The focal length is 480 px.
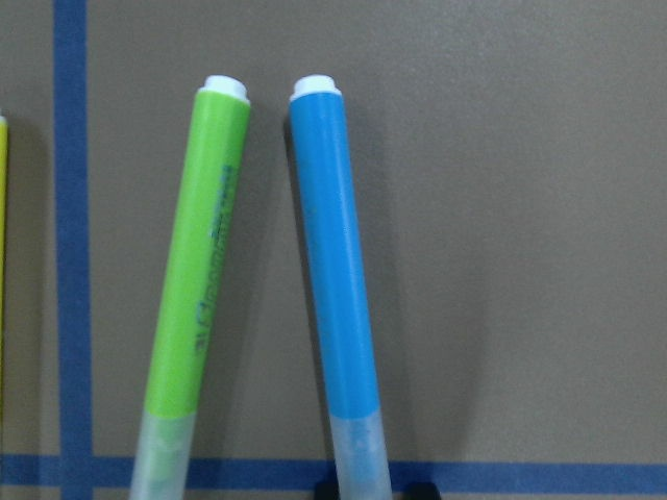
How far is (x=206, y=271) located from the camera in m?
0.138

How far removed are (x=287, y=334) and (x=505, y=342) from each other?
6.8cm

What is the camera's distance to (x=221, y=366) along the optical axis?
150 millimetres

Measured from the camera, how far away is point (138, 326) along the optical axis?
149mm

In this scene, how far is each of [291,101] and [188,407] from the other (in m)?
0.094

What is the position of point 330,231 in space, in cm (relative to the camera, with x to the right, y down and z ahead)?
(-0.1, -0.5, 13.1)

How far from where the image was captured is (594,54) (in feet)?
0.481

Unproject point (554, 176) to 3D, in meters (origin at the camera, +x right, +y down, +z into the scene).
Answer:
(0.068, -0.022, 0.148)

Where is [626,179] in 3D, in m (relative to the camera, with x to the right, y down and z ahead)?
(0.091, -0.021, 0.148)

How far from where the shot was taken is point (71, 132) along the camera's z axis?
14.6 cm

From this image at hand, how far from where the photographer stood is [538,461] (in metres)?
0.152

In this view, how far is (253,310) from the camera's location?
0.149 meters

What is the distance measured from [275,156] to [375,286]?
0.166 ft

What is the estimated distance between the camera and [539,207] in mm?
148

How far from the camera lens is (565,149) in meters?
0.148

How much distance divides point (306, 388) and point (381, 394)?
0.93 inches

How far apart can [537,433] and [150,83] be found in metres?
0.162

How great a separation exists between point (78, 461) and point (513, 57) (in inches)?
7.25
